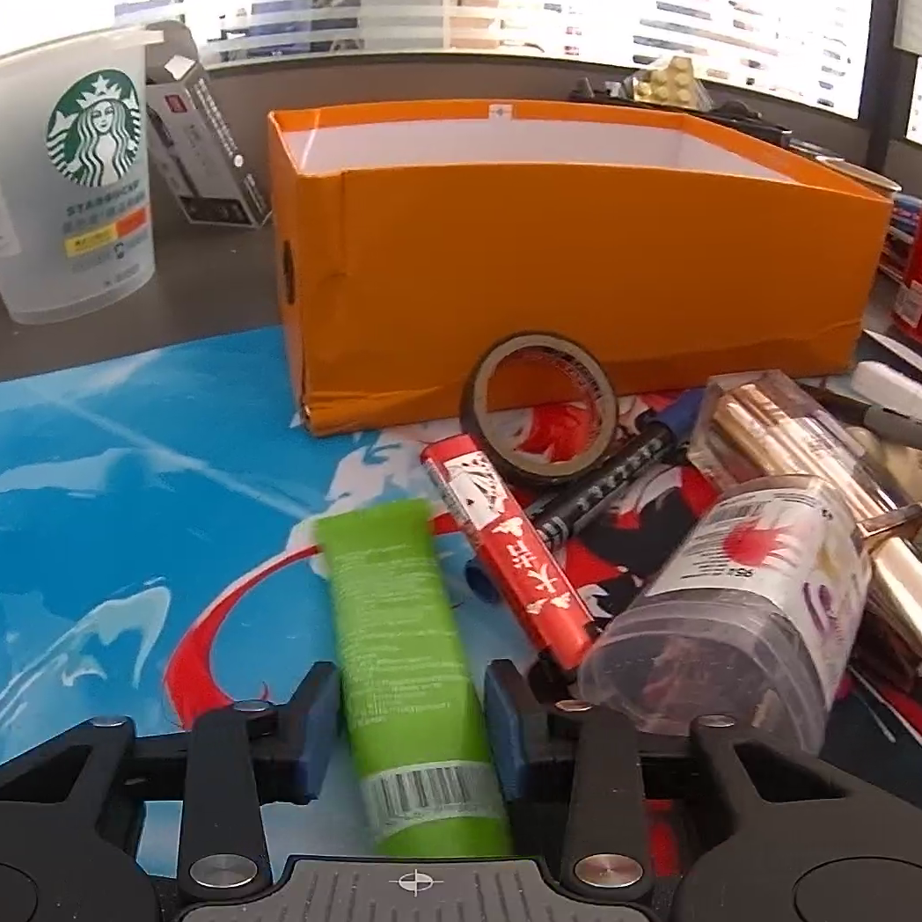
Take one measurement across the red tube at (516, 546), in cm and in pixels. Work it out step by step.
Physical size: about 1.8 cm
Opposite edges: (484, 568), (539, 532)
Size in pixels = sqrt((539 - 484)^2 + (568 - 532)^2) = 66 px
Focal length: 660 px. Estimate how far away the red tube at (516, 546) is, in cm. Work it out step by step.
Depth = focal length * physical size / size in pixels = 660 * 1.8 / 66 = 18.0 cm
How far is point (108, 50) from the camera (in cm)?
26.8
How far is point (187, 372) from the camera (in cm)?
29.5
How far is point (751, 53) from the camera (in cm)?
47.2
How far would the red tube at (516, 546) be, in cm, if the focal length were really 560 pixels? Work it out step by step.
Depth = focal length * physical size / size in pixels = 560 * 1.8 / 66 = 15.3 cm
